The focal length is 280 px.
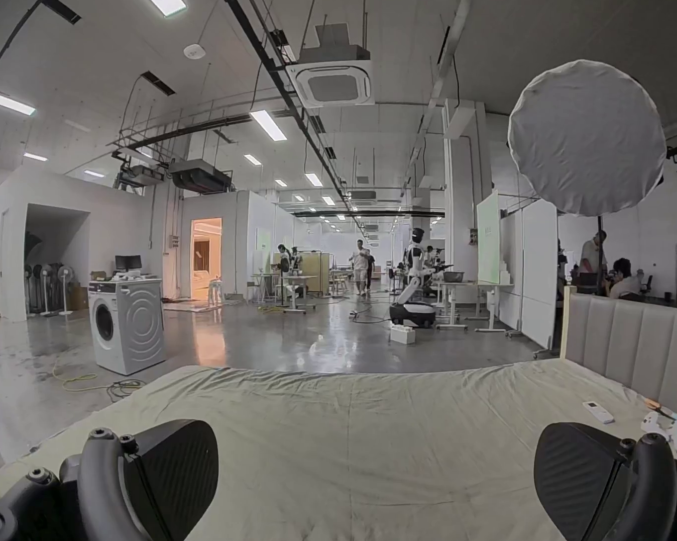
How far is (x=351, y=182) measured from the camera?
808.0 centimetres

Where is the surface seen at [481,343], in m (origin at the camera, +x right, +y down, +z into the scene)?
(1.756, 0.903, 3.123)

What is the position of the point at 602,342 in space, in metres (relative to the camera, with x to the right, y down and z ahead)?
(1.122, 0.304, 0.825)

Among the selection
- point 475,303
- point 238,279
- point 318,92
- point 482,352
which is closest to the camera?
point 482,352

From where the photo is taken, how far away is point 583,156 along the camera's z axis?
0.95 metres

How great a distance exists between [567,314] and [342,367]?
6.690 feet

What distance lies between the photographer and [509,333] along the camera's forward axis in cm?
334.8

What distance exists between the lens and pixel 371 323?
15.119 feet

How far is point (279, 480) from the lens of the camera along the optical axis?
523 mm

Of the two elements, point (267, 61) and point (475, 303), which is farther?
point (475, 303)

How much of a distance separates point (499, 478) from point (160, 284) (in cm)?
297.9

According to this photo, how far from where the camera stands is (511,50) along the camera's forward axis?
343.9 cm

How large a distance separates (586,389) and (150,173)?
27.784ft

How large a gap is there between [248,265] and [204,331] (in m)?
3.09

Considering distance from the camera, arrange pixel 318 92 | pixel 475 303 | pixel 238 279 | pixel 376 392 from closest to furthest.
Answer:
1. pixel 376 392
2. pixel 318 92
3. pixel 475 303
4. pixel 238 279

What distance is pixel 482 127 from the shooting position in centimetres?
545.3

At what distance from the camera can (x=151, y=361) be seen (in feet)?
7.57

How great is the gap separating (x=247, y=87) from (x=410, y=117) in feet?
13.05

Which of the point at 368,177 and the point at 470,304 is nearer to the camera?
the point at 470,304

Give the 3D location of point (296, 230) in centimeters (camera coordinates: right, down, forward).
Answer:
(-114.3, -106.5, 759.1)

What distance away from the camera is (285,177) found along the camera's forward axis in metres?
7.85

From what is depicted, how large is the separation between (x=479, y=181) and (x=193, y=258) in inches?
286.92

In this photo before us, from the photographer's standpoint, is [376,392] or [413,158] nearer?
[376,392]
